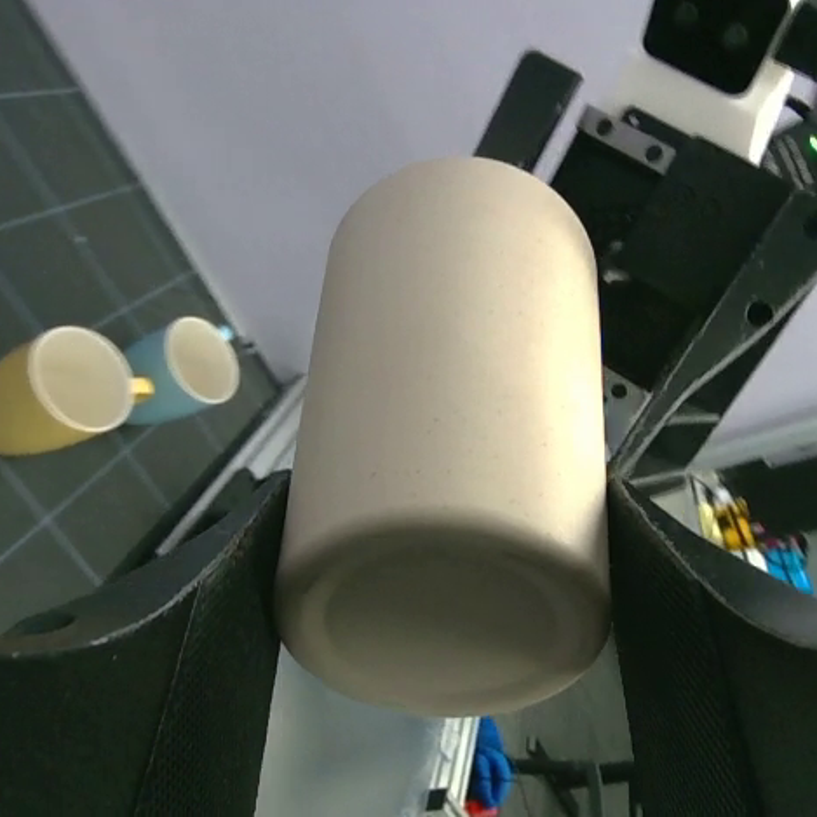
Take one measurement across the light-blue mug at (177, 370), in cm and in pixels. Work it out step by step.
Actual span ≈ 7.9 cm
Endpoints: (167, 326), (188, 414)
Span in the image = √((188 - 167)² + (414 - 326)²) = 90 px
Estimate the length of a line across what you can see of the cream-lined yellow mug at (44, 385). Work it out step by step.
Actual span ≈ 7.7 cm
Endpoints: (21, 345), (76, 442)
Span in the image = √((76 - 21)² + (442 - 345)²) = 112 px
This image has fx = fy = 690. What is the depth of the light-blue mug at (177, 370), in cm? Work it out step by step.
Distance from the camera = focal length × actual span / span in the image = 690 × 7.9 / 90 = 60.6 cm
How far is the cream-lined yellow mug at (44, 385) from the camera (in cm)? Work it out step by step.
Distance from the camera = focal length × actual span / span in the image = 690 × 7.7 / 112 = 47.4 cm
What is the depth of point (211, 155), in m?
0.80
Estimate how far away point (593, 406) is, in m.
0.14
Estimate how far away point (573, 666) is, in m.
0.13
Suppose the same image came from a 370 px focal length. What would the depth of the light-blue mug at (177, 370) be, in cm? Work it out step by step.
Distance from the camera = focal length × actual span / span in the image = 370 × 7.9 / 90 = 32.5 cm
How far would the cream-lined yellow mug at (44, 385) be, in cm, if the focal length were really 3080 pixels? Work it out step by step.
Distance from the camera = focal length × actual span / span in the image = 3080 × 7.7 / 112 = 211.8 cm
